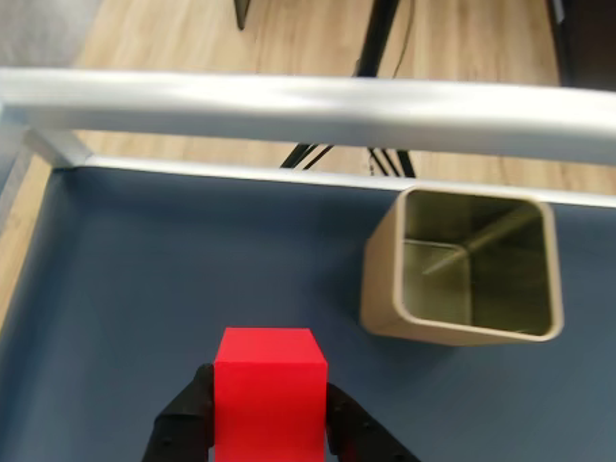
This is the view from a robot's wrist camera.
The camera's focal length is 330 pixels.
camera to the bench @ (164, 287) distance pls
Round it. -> 27 cm, roughly.
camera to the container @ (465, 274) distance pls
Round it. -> 30 cm, roughly.
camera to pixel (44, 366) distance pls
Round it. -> 24 cm, roughly.
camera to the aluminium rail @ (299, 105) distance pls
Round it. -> 23 cm, roughly.
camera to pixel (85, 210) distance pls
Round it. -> 28 cm, roughly.
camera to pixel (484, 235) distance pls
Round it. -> 28 cm, roughly.
